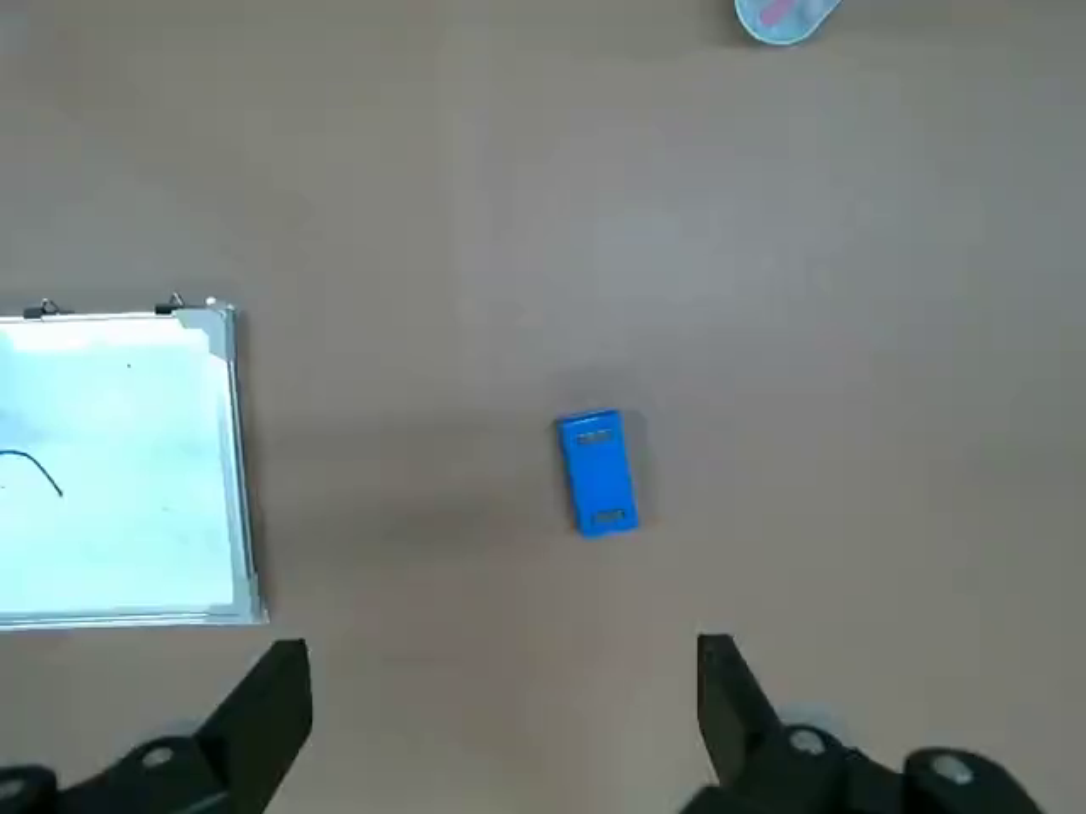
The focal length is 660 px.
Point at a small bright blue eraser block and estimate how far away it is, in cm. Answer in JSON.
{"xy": [594, 445], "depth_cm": 57.4}
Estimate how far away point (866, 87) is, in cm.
56.7
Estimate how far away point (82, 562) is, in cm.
61.7
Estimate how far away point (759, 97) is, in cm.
56.8
